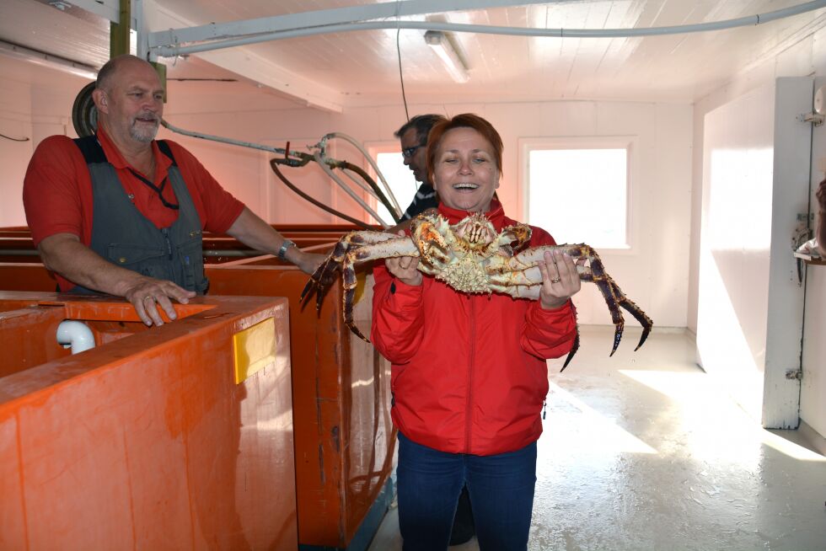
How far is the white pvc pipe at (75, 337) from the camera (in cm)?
179.4
